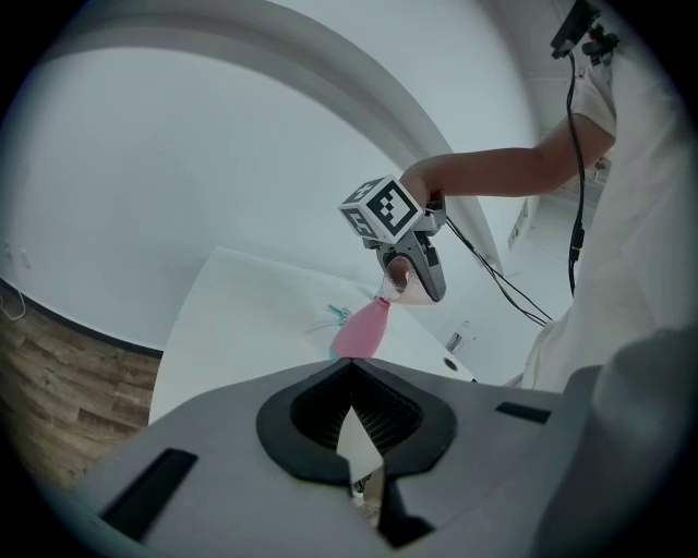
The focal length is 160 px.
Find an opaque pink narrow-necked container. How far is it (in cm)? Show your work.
Position in the image: (360, 338)
Opposite edges: (348, 320), (379, 341)
Size in pixels = sqrt((379 - 348)^2 + (341 - 320)^2) = 37 px
Actual size: about 6.9 cm
Distance from the camera = focal length * actual size / size in pixels = 160 * 6.9 / 37 = 29.8 cm
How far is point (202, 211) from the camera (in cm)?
40.8
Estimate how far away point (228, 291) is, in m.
0.309
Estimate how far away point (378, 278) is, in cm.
89.9
